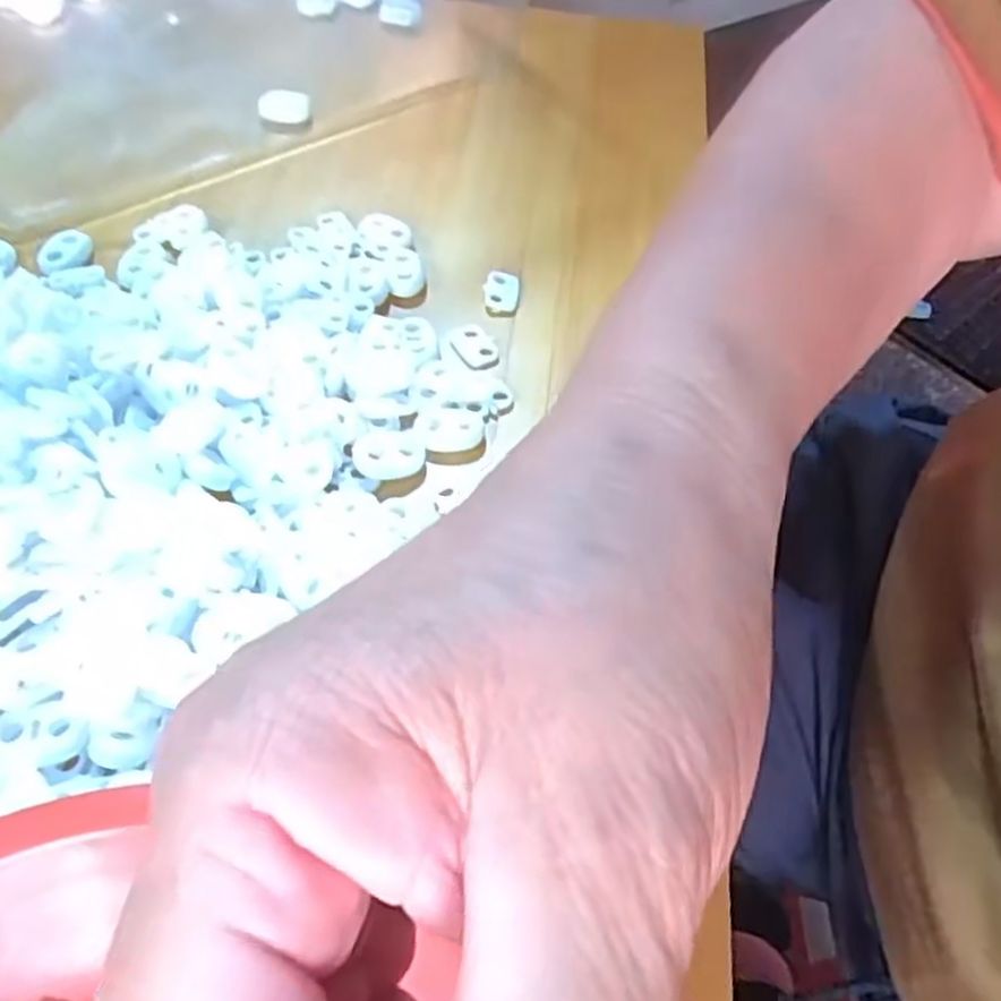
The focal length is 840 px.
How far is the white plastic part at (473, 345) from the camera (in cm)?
28.9
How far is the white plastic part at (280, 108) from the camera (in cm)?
37.2
